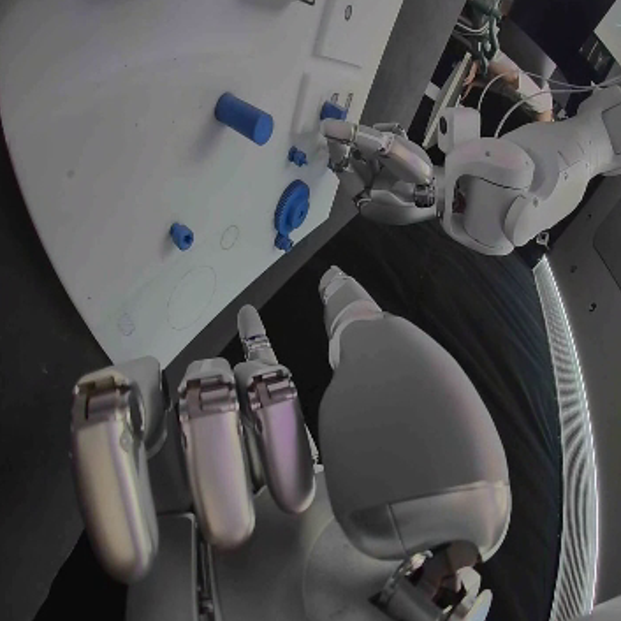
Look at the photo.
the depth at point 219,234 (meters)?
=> approximately 0.211 m
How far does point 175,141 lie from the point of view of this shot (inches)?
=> approximately 4.5 in
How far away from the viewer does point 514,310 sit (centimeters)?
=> approximately 146.1 cm
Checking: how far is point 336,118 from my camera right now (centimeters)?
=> approximately 21.3 cm
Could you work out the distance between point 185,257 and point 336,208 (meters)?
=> approximately 0.355 m
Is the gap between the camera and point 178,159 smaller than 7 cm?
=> no
